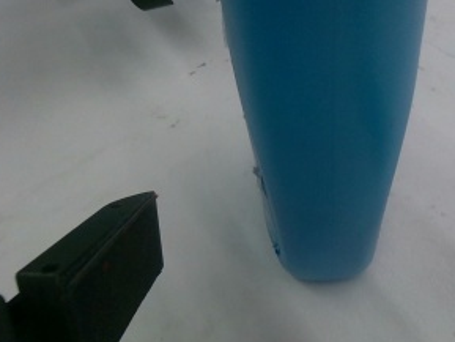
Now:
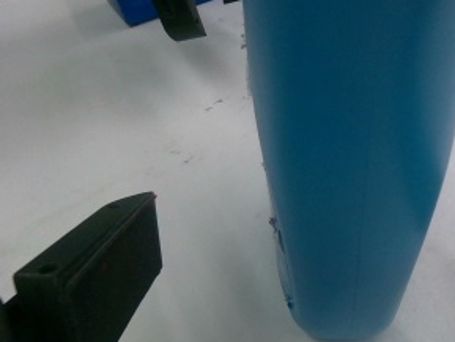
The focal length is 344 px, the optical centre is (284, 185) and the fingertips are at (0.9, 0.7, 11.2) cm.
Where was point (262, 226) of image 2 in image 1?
[250, 182]
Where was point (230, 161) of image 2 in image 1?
[216, 123]
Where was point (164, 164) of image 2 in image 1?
[151, 129]
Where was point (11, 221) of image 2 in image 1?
[4, 191]
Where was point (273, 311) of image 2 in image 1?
[263, 260]
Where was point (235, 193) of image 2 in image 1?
[223, 153]
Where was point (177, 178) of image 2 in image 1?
[165, 141]
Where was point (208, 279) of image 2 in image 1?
[202, 234]
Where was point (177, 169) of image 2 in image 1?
[164, 133]
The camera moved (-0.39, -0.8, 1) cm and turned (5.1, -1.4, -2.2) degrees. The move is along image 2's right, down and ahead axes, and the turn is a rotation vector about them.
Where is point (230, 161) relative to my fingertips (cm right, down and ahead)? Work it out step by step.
Match in image 1: (216, 123)
Lens distortion: small
With the camera's turn undone = (216, 123) rotated by (-5.1, 1.4, 2.2) degrees = (227, 152)
Shift in y = 152 - 161 = -9 px, too small to triangulate
Estimated depth ≈ 27.2 cm
Right of the camera = (x - centre x) · depth / focal length = (230 - 284) · 27.2 / 344 = -4.3 cm
Down from the camera = (y - centre y) · depth / focal length = (161 - 185) · 27.2 / 344 = -1.9 cm
From the fingertips = (right, down, depth) - fingertips = (-4.3, -1.9, 27.2) - (0.9, 0.7, 11.2) = (-5.2, -2.6, 16.0) cm
Between the fingers? no
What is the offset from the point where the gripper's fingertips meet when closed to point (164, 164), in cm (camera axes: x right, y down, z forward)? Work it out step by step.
Match in image 1: (151, 129)
Lens distortion: small
With the camera's turn undone = (151, 129) rotated by (-5.1, 1.4, 2.2) degrees = (164, 156)
Shift in y = 156 - 164 = -8 px, too small to triangulate
Estimated depth ≈ 28.0 cm
Right of the camera = (x - centre x) · depth / focal length = (164 - 284) · 28.0 / 344 = -9.8 cm
Down from the camera = (y - centre y) · depth / focal length = (164 - 185) · 28.0 / 344 = -1.7 cm
From the fingertips = (right, down, depth) - fingertips = (-9.8, -1.7, 28.0) - (0.9, 0.7, 11.2) = (-10.7, -2.4, 16.8) cm
Between the fingers? no
